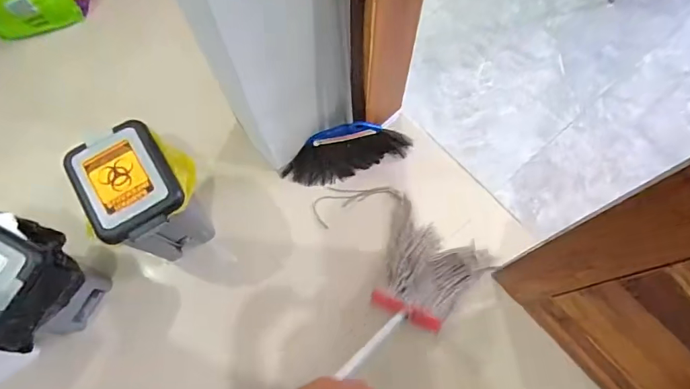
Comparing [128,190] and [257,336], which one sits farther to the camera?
[257,336]

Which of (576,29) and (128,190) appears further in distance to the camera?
(576,29)

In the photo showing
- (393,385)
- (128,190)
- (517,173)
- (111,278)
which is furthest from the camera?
(517,173)

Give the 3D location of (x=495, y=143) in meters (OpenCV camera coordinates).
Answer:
(0.465, -0.158, 1.348)

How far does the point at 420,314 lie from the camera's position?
1141 mm

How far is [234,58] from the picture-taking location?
1018mm

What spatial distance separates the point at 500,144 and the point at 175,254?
3.260 feet

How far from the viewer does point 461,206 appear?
1.276m

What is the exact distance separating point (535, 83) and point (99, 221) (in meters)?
1.257

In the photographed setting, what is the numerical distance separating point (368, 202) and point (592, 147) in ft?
2.194

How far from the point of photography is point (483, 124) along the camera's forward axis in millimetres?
1356

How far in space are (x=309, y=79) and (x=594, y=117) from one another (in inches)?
34.03

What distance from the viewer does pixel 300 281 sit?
122.5 centimetres

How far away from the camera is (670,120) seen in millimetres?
1251

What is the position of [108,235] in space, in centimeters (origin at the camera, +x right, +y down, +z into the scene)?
(-48.1, 8.3, 89.0)

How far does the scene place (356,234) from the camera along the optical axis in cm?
123.2

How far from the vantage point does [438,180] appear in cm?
129.4

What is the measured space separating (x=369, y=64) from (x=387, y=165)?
16.25 inches

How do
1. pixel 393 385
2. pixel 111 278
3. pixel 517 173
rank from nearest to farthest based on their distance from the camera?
pixel 393 385, pixel 111 278, pixel 517 173

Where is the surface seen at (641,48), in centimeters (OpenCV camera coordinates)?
(97.3, -48.1, 143.8)

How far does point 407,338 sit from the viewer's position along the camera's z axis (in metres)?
1.125

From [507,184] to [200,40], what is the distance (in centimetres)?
95.2

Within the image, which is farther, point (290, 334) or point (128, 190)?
point (290, 334)
